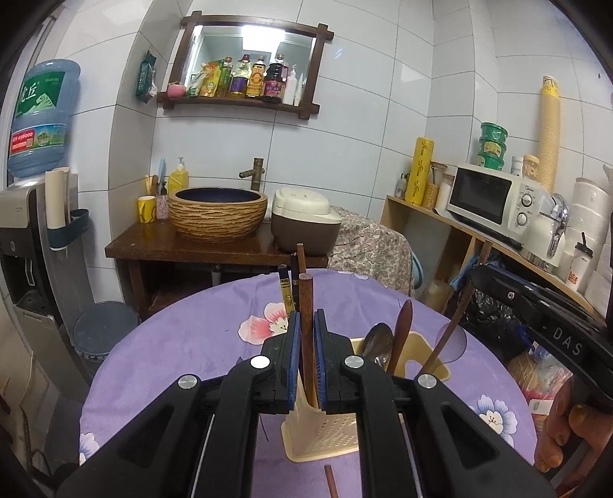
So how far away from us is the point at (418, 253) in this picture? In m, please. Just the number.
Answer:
1.244
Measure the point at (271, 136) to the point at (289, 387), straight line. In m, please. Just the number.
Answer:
1.111
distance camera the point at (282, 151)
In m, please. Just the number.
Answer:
1.029
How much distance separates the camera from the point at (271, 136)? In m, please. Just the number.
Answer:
0.986
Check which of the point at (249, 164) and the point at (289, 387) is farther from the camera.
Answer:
point at (249, 164)
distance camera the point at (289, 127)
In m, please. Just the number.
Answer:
0.987
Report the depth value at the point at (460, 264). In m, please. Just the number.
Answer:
1.006
